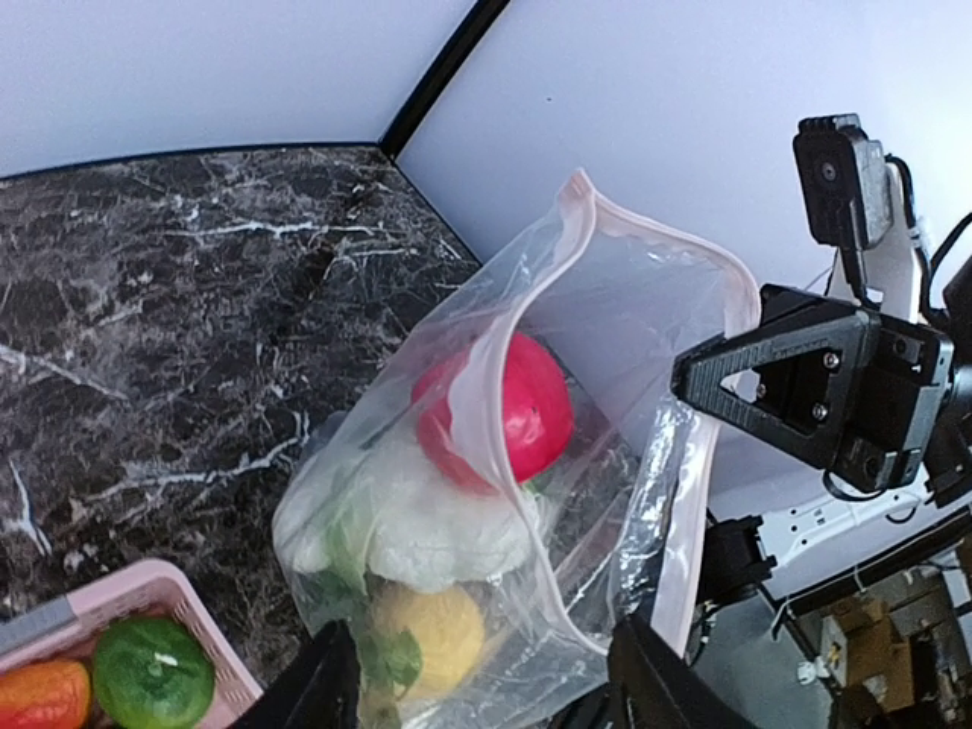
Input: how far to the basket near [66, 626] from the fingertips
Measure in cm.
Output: 25.3
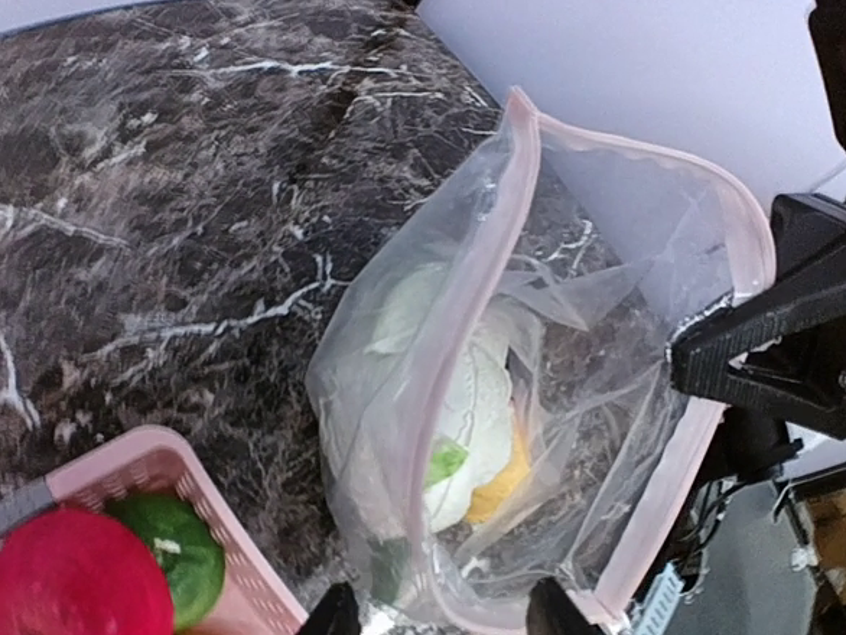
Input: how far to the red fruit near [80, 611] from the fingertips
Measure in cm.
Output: 12.8
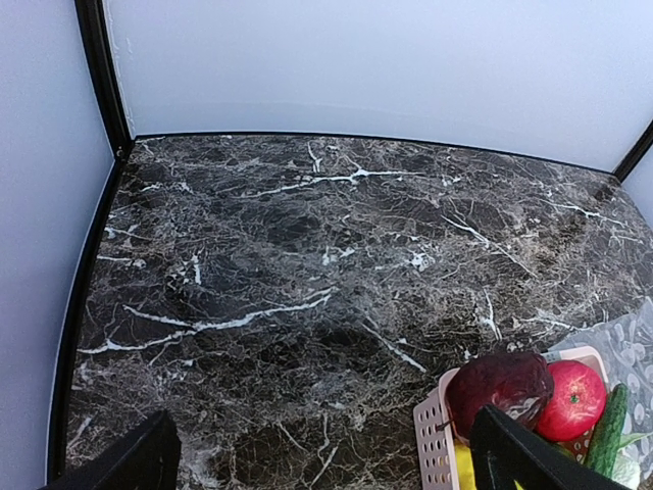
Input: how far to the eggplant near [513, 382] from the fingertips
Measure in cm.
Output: 17.0
